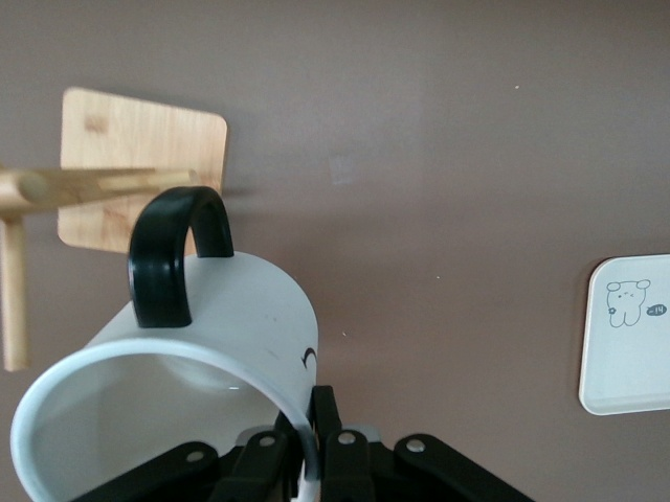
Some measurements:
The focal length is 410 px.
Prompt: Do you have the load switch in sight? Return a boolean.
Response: False

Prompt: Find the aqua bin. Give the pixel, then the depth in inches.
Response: I can't spot any aqua bin.

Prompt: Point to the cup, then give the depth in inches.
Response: (200, 357), 4.1 inches

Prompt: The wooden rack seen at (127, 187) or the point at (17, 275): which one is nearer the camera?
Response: The point at (17, 275)

